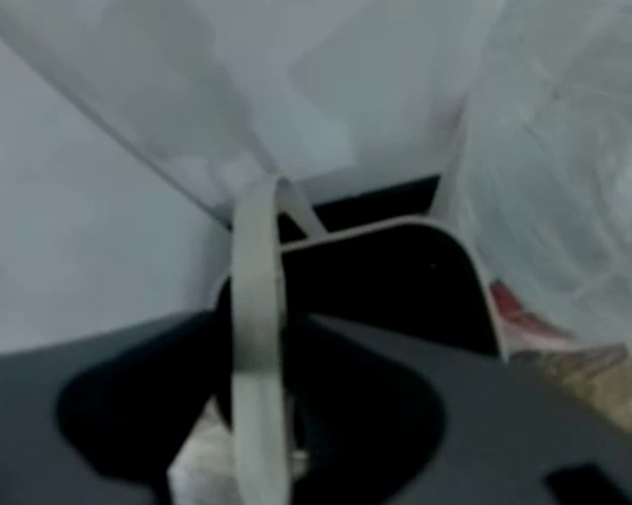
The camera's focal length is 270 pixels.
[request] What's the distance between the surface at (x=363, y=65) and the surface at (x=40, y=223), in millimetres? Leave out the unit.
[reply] 300
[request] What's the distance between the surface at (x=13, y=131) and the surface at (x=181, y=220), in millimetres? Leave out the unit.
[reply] 227
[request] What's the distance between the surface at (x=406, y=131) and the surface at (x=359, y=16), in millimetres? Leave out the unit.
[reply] 145
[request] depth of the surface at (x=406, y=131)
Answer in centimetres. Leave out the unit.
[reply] 27.7
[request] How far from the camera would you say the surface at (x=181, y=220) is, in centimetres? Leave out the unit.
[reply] 32.5
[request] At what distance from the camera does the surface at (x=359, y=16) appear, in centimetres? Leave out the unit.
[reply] 15.1
